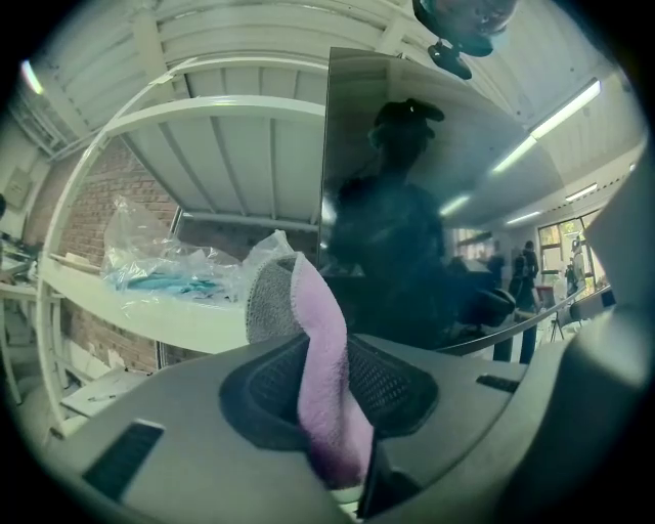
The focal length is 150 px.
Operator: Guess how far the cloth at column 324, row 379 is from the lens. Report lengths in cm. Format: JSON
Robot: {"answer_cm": 9.4}
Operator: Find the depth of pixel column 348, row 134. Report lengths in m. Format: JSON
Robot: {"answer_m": 0.138}
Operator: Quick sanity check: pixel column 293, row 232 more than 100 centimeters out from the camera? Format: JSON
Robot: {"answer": false}
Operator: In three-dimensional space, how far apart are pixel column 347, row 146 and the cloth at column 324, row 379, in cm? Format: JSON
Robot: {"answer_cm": 20.7}
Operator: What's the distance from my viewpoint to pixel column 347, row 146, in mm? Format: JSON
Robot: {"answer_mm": 137}
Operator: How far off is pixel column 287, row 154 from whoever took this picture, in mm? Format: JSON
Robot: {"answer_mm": 390}
